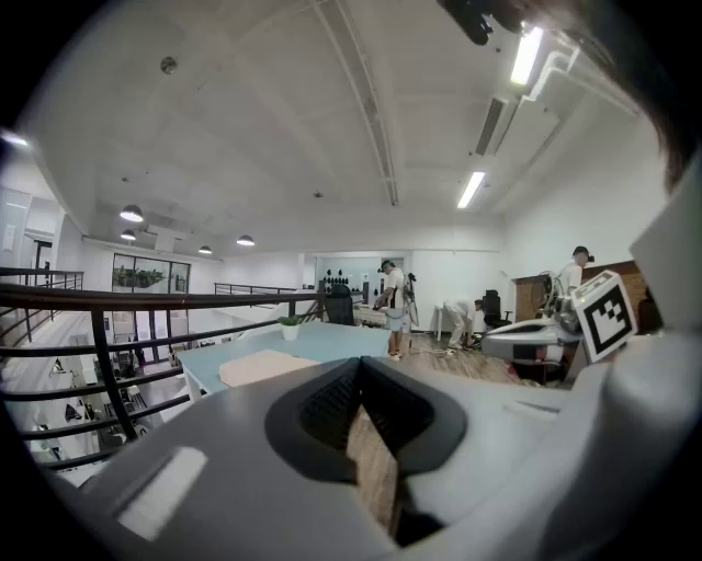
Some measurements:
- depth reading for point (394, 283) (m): 2.5
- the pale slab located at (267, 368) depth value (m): 0.5
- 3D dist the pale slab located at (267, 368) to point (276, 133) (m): 3.2
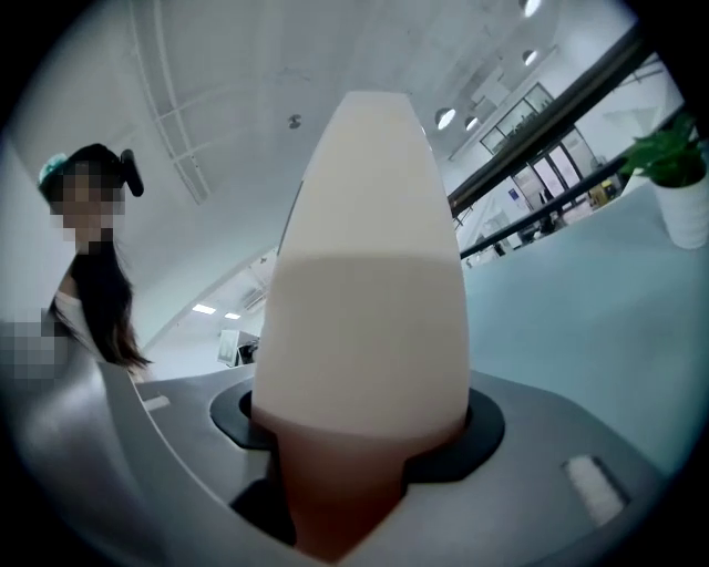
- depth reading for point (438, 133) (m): 3.5
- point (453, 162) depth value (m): 4.6
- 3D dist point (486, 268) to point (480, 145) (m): 6.5
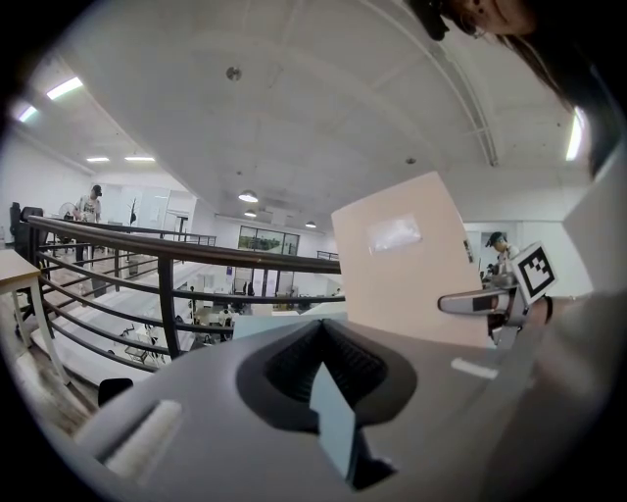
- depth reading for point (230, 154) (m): 2.9
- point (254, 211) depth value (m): 5.6
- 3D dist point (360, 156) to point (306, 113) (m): 1.5
